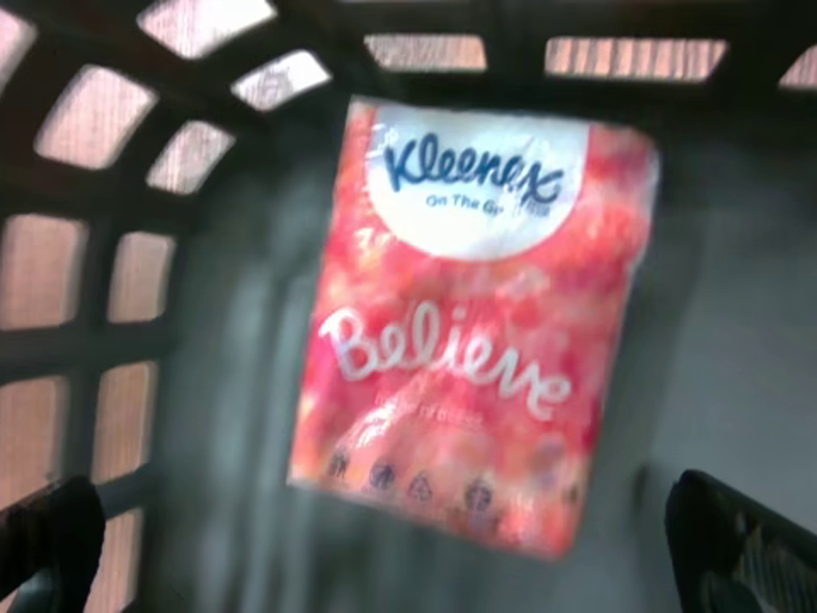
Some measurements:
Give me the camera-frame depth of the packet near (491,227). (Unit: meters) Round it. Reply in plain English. From where the picture was taken, the packet near (491,227) is about 0.10 meters away.
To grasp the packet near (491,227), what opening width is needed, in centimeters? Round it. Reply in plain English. The physical width of the packet near (491,227) comes out to 5 centimeters.
